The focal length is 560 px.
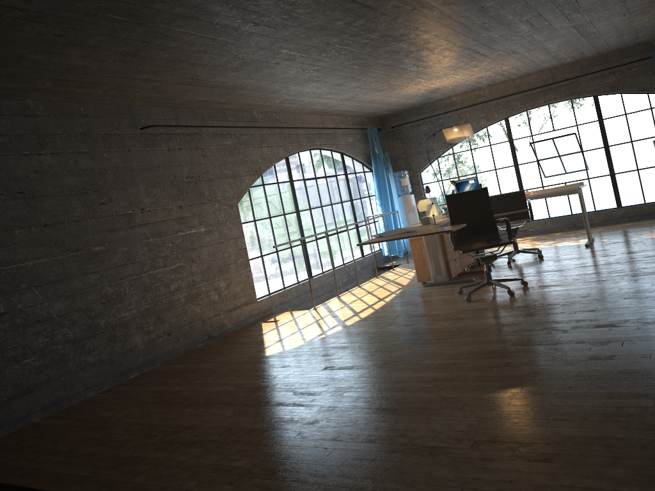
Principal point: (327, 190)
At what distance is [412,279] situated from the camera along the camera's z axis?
7.25 meters

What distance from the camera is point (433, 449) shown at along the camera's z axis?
2.52 m

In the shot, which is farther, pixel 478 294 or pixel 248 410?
pixel 478 294

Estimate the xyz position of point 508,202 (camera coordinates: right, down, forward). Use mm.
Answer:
(2207, 150, 6896)

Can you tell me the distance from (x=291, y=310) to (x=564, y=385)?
15.0ft

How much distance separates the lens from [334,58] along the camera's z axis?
212 inches

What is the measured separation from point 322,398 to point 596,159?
1876cm

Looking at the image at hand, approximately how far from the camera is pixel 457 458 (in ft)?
7.88

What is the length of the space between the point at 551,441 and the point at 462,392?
77 cm

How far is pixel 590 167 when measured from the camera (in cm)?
1966

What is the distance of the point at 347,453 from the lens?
8.71ft

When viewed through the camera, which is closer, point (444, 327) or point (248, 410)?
point (248, 410)

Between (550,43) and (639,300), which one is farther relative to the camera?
(550,43)

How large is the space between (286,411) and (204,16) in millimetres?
2524

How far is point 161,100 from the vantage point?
5.63m

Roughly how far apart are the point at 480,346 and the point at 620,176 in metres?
16.7

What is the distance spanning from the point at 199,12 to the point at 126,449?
8.78 ft

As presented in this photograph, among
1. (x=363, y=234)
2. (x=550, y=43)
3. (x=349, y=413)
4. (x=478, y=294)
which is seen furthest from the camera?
(x=363, y=234)

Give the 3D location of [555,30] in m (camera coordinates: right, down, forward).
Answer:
(2.48, -1.74, 6.13)

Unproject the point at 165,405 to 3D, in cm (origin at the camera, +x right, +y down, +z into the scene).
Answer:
(-115, 152, 401)

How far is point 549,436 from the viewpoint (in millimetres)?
2420

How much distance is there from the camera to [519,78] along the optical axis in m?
9.03

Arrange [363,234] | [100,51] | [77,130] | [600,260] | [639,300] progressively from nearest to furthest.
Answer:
[100,51] → [639,300] → [77,130] → [600,260] → [363,234]
